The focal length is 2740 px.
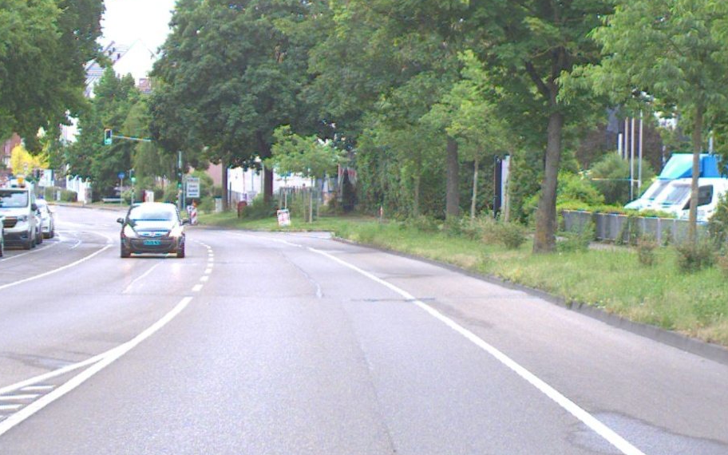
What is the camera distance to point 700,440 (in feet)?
57.4

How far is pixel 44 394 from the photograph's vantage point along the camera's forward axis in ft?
67.3

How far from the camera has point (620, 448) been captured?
16.8 m

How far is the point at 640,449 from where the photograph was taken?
1680cm

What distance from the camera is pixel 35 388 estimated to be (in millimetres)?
21438

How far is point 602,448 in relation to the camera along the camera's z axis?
17094 mm

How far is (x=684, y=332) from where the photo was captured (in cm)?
2929
